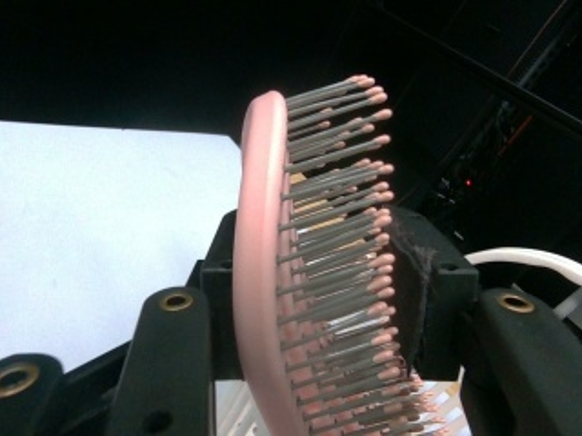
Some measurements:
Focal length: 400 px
distance from camera to the point at (482, 327): 7 centimetres
depth of the point at (428, 273): 8 centimetres
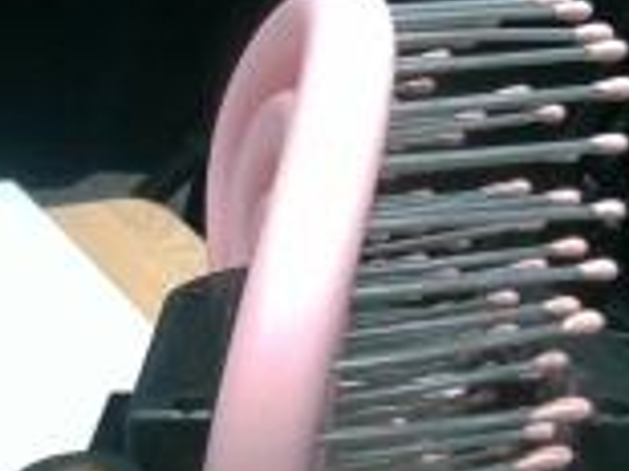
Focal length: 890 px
distance from camera to the brush near (290, 404): 7 centimetres
depth of the point at (140, 58): 131 centimetres
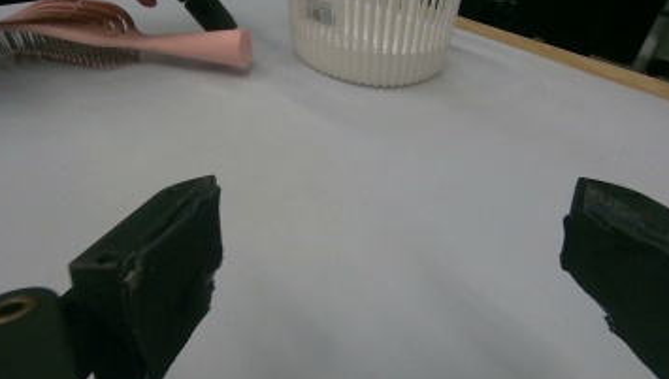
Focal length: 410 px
distance from camera to the point at (345, 95): 33 centimetres
depth of the hairbrush near (110, 38): 34 centimetres
